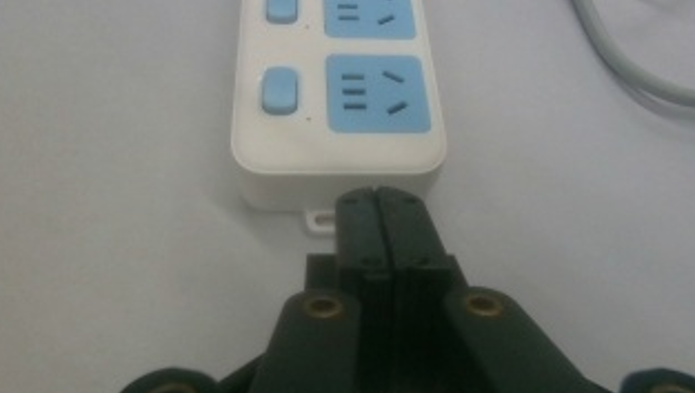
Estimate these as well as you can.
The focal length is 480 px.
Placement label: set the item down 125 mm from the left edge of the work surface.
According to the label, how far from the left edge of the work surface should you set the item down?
The item should go 125 mm from the left edge of the work surface.
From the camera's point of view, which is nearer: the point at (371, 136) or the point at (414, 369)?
The point at (414, 369)
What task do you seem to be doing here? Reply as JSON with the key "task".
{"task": "working with a power strip, possibly reaching for it or pressing a switch"}
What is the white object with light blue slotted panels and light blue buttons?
A power strip
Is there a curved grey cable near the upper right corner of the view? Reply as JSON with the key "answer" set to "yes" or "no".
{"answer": "yes"}
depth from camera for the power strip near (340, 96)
About 16.6 centimeters
